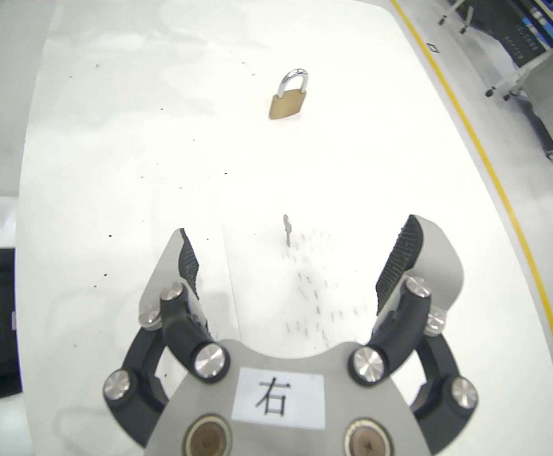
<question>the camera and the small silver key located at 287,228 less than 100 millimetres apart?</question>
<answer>Nope</answer>
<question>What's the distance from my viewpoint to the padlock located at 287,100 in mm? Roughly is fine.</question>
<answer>243 millimetres</answer>
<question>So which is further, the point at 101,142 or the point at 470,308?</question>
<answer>The point at 470,308</answer>
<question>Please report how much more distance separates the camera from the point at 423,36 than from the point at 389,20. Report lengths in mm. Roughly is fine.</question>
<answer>1358 millimetres</answer>
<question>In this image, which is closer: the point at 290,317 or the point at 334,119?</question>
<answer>The point at 290,317</answer>
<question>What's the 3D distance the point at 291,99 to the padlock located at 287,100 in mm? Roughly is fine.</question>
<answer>5 millimetres</answer>
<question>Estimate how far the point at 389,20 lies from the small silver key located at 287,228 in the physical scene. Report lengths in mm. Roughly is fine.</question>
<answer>507 millimetres</answer>
